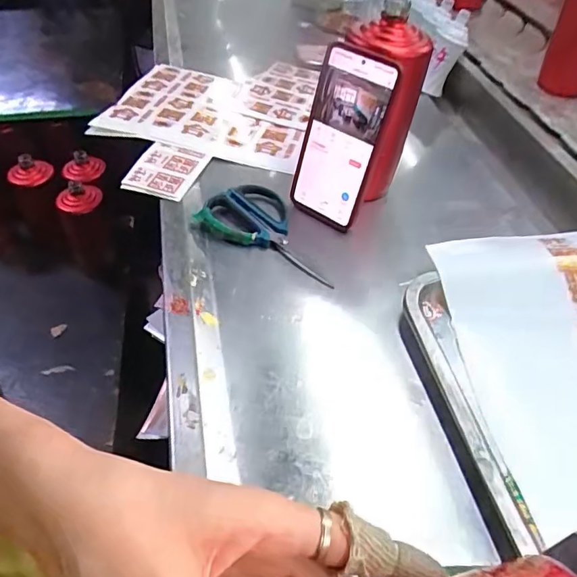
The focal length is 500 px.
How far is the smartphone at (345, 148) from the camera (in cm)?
50.4
